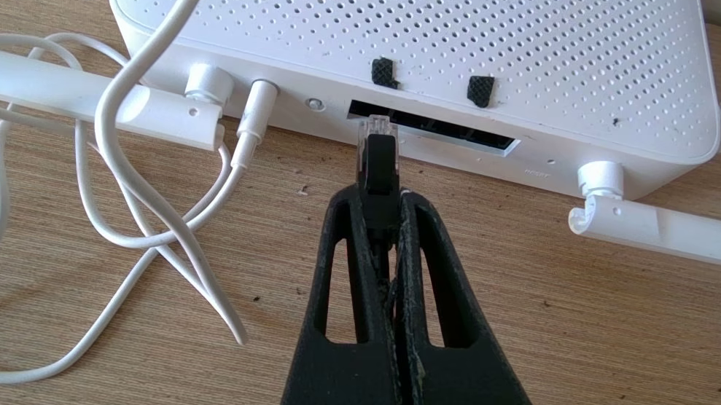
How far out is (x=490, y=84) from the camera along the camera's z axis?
5.62 inches

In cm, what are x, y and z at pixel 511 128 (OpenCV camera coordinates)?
(4.5, -2.2, 14.4)

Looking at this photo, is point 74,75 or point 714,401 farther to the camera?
point 714,401

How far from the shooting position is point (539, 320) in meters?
0.161

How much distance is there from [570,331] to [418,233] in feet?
0.270

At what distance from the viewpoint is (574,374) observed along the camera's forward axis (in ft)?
0.515

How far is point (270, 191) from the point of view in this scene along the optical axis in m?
0.157

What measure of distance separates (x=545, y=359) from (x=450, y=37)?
10.9cm

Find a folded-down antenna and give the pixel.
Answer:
(39, 89)

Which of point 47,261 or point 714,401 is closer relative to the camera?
point 47,261

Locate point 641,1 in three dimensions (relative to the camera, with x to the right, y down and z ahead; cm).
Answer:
(9.5, -6.8, 16.6)

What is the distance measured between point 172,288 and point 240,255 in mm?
22

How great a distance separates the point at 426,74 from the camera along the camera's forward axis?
142 mm

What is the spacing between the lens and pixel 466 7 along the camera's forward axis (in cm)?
15.3

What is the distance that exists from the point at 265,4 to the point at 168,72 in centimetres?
3.7

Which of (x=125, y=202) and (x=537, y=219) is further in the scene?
(x=537, y=219)

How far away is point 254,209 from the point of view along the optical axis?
6.04 inches

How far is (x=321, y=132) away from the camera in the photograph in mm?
164
